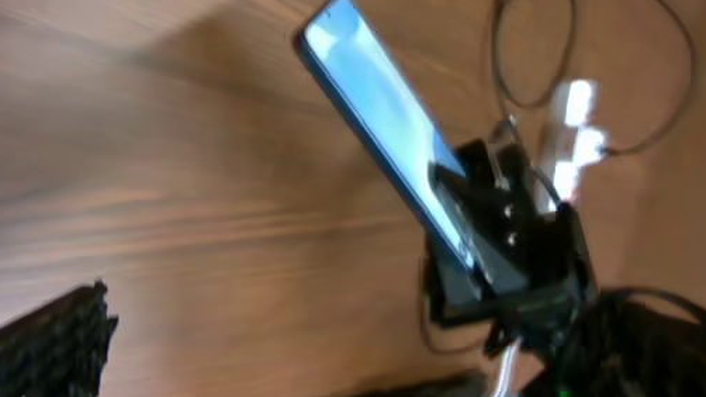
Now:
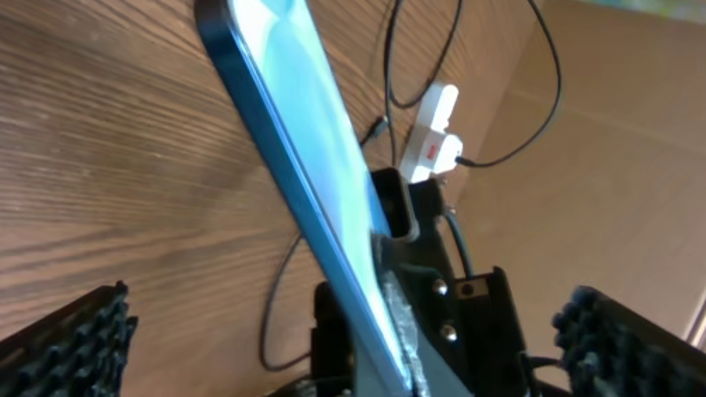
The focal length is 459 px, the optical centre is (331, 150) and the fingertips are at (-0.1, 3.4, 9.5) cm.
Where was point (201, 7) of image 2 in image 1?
[296, 45]
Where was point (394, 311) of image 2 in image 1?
[448, 212]
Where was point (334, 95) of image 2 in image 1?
[396, 81]
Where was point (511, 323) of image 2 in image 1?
[568, 235]
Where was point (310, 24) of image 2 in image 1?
[373, 42]
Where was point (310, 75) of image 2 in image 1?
[372, 70]
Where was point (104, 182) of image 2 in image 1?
[281, 176]
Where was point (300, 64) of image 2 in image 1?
[362, 64]
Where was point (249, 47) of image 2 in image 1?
[320, 58]
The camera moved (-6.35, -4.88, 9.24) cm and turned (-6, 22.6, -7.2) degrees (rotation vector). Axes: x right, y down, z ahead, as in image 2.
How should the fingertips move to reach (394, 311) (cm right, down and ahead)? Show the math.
Same point in image 1: (448, 212)
Lens distortion: small
With the camera's turn undone = (448, 212) rotated by (6, -22.6, 7.2) degrees = (259, 165)
Parallax in y = 165 - 311 = -146 px
Pixels from centre = 165 - 150 = 15 px
Depth = (focal length * move down - pixels from centre * move ahead) / parallax = (459 * (-4.88) - 15 * 9.24) / (-146) = (-2239.92 - 138.6) / (-146) = -2378.52 / (-146) = 16.3 cm
Right of the camera = (x - centre x) * depth / focal length = (394 - 331) * 16.3 / 459 = 2.2 cm
Down from the camera = (y - centre y) * depth / focal length = (311 - 150) * 16.3 / 459 = 5.7 cm
Offset = (right, down, depth) - fingertips = (2.2, 5.7, 16.3) - (-0.1, 3.4, 9.5) = (2.3, 2.3, 6.8) cm
Between the fingers? no
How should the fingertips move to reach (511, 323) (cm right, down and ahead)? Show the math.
Same point in image 1: (568, 235)
Lens distortion: small
With the camera's turn undone = (568, 235) rotated by (6, -22.6, 7.2) degrees = (359, 194)
Parallax in x = 359 - 511 = -152 px
Pixels from centre = 359 - 331 = 28 px
Depth = (focal length * move right - pixels from centre * move ahead) / parallax = (459 * (-6.35) - 28 * 9.24) / (-152) = (-2914.65 - 258.72) / (-152) = -3173.37 / (-152) = 20.9 cm
Right of the camera = (x - centre x) * depth / focal length = (511 - 331) * 20.9 / 459 = 8.2 cm
Down from the camera = (y - centre y) * depth / focal length = (323 - 150) * 20.9 / 459 = 7.9 cm
Offset = (right, down, depth) - fingertips = (8.2, 7.9, 20.9) - (-0.1, 3.4, 9.5) = (8.3, 4.5, 11.4) cm
Between the fingers? no
